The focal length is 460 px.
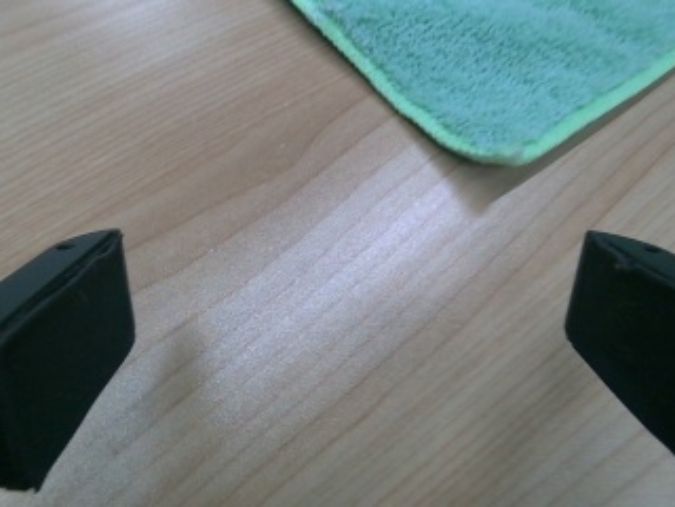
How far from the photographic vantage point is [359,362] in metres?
0.116

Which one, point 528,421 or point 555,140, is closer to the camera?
point 528,421

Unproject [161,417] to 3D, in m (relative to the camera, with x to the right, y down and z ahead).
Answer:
(-0.042, 0.039, 0.108)

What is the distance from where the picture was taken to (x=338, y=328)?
119mm

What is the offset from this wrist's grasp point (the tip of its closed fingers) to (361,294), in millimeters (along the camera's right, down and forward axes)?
(1, 9, 11)

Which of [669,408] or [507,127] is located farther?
[507,127]

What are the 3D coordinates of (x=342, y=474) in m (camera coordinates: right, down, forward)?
(0.001, 0.051, 0.105)

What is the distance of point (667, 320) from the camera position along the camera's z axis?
70 mm

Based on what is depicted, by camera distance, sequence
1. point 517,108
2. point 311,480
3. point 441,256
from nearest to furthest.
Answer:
point 311,480 < point 441,256 < point 517,108

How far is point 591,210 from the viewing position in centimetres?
13.7

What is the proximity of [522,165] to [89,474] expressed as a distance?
143 millimetres

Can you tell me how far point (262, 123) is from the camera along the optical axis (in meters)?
0.144

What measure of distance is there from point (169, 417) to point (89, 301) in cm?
4.8

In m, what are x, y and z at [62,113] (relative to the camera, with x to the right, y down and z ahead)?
(-0.088, -0.045, 0.142)

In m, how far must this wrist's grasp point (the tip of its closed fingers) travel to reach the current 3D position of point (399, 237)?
0.023

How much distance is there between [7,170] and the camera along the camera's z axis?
0.436 feet

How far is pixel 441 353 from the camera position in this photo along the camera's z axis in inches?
4.63

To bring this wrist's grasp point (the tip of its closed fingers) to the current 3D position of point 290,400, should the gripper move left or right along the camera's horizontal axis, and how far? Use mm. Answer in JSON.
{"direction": "left", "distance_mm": 17}

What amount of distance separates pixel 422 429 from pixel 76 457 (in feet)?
0.267

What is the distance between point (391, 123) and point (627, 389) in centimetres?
9.9

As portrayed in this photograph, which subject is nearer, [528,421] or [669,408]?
[669,408]

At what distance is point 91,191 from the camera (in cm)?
13.1

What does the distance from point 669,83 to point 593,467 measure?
131 mm

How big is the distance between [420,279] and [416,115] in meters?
0.056

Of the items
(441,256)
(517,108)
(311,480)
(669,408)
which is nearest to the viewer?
(669,408)

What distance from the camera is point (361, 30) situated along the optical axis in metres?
0.162

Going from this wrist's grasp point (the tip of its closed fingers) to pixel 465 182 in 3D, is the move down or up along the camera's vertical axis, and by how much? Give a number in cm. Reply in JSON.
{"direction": "up", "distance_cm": 2.3}
